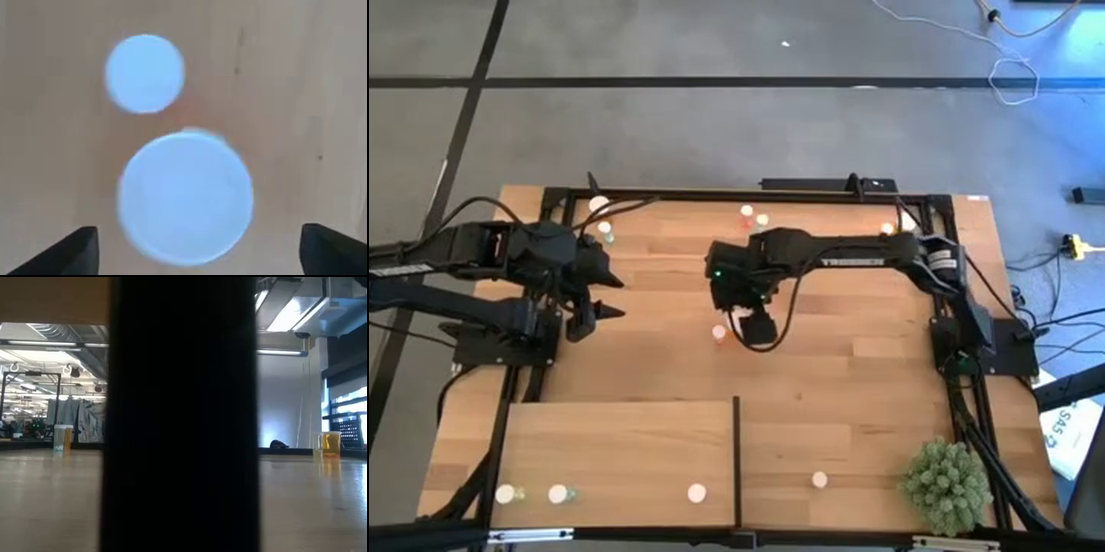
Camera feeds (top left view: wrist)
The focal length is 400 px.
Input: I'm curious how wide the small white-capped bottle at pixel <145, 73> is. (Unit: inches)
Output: 1.1in or so.
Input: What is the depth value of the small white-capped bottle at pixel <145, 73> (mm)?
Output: Its depth is about 138mm.
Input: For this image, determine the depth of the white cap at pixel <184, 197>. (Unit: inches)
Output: It's 5.4in away.
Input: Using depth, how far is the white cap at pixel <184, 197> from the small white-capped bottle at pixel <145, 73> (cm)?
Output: Estimated: 4.4cm.
